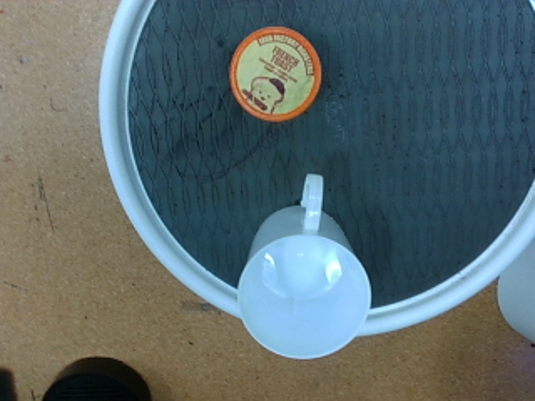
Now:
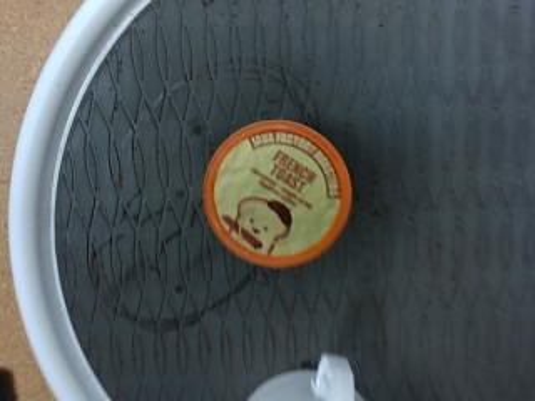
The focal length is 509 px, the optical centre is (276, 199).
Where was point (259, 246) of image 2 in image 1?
[265, 108]
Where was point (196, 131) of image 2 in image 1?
[220, 44]
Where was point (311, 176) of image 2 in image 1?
[296, 61]
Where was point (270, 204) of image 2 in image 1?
[271, 80]
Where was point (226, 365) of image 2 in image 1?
[245, 205]
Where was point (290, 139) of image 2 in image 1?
[282, 38]
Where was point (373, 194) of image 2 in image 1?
[339, 83]
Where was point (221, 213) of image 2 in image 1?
[241, 87]
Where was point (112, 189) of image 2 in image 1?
[165, 86]
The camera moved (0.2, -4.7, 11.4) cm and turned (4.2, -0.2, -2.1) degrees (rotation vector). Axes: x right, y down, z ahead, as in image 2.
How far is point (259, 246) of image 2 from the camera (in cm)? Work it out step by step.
Match in image 1: (265, 108)
Lens distortion: small
With the camera's turn undone = (265, 108) rotated by (-4.2, 0.2, 2.1) degrees = (270, 146)
Shift in y = 146 - 246 = -100 px
Pixels from centre = 146 - 199 = -53 px
Depth = (focal length * move down - pixels from centre * move ahead) / shift = (509 * (-4.7) - (-53) * 11.4) / (-100) = (-2392.3 - (-604.2)) / (-100) = -1788.1 / (-100) = 17.9 cm
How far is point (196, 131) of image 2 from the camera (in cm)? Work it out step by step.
Match in image 1: (220, 44)
Lens distortion: small
With the camera's turn undone = (220, 44) rotated by (-4.2, 0.2, 2.1) degrees = (228, 82)
Shift in y = 82 - 131 = -49 px
Pixels from centre = 82 - 199 = -117 px
Depth = (focal length * move down - pixels from centre * move ahead) / shift = (509 * (-4.7) - (-117) * 11.4) / (-49) = (-2392.3 - (-1333.8)) / (-49) = -1058.5 / (-49) = 21.6 cm
